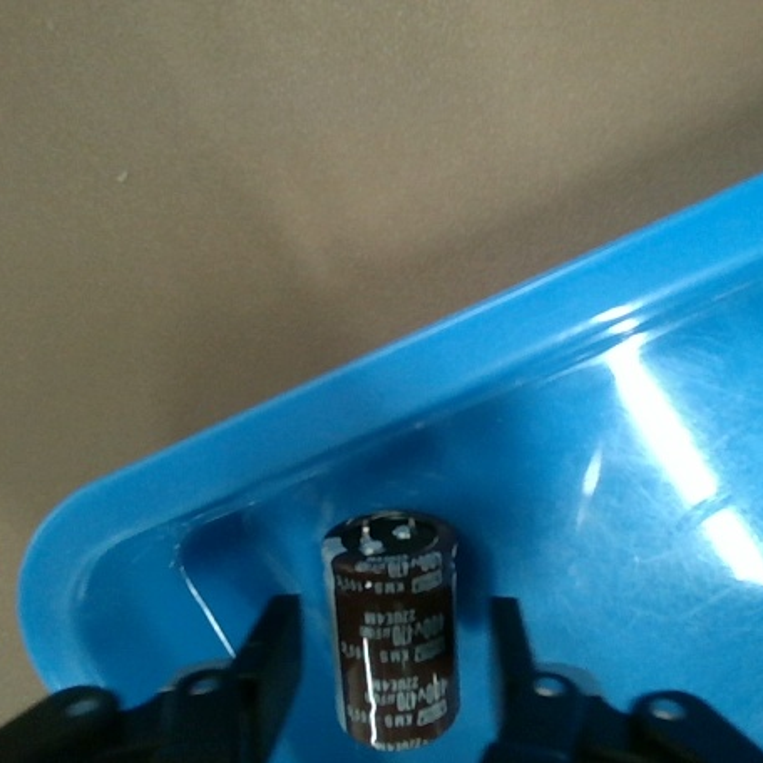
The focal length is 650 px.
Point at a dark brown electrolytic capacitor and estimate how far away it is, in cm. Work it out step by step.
Location: (389, 643)
Edges: (386, 510), (407, 749)
Size in pixels = sqrt((407 - 386)^2 + (749 - 510)^2) = 240 px
Actual size ≈ 5.2 cm
Depth = focal length * actual size / size in pixels = 650 * 5.2 / 240 = 14.1 cm
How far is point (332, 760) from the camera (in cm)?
17.5
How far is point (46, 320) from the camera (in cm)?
15.2
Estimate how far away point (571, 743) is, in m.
0.10
